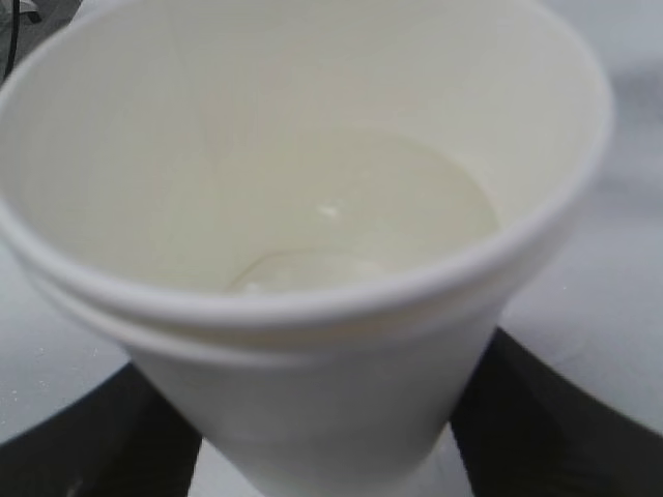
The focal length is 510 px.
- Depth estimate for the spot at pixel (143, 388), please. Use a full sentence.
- The camera's distance to the spot at pixel (143, 388) comes out to 8.5 centimeters.
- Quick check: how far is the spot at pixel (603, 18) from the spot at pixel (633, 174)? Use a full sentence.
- The straight-line distance between the spot at pixel (603, 18) and the spot at pixel (633, 174) is 18.2 centimeters.
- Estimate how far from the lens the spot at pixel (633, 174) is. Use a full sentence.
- Looking through the camera, the spot at pixel (633, 174) is about 24.6 centimeters away.
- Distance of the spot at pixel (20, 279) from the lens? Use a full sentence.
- From the viewpoint of this photo, the spot at pixel (20, 279) is 23.6 centimeters away.
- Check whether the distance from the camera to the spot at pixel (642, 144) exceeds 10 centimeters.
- Yes.
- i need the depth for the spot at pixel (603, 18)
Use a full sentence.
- The camera depth at the spot at pixel (603, 18) is 36.8 centimeters.
